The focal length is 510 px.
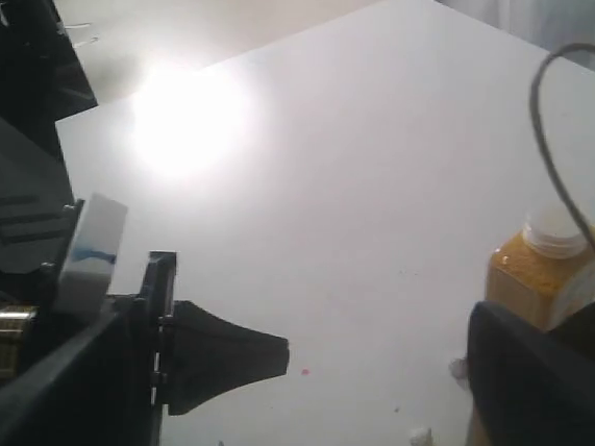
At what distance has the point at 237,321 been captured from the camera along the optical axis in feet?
1.757

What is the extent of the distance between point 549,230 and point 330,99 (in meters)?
0.537

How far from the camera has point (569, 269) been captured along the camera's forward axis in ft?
1.143

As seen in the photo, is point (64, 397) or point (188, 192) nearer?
point (64, 397)

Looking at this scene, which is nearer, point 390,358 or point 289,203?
point 390,358

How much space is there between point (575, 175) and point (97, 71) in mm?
892

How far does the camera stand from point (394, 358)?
0.481m

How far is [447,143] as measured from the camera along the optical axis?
2.318ft

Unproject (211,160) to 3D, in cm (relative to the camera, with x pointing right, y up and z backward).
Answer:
(-12.8, 9.2, -75.5)

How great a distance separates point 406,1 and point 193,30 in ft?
1.520

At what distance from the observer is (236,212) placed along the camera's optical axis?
66.1 centimetres

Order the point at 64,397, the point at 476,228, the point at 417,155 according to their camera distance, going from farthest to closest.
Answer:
the point at 417,155, the point at 476,228, the point at 64,397

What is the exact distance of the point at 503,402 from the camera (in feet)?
0.334

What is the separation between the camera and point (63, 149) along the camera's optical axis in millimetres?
832

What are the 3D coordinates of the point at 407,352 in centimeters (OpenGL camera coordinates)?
(10.3, -12.1, -48.5)

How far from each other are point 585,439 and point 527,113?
2.414 ft

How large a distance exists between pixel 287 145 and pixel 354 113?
124mm

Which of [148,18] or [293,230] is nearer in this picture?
[293,230]

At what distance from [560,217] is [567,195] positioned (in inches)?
9.82

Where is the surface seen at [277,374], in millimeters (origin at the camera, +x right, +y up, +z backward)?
(-12, -89, -304)

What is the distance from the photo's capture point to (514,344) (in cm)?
9.6

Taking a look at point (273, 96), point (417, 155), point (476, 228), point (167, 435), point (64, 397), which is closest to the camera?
point (64, 397)

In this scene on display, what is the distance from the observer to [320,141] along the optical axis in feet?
2.464
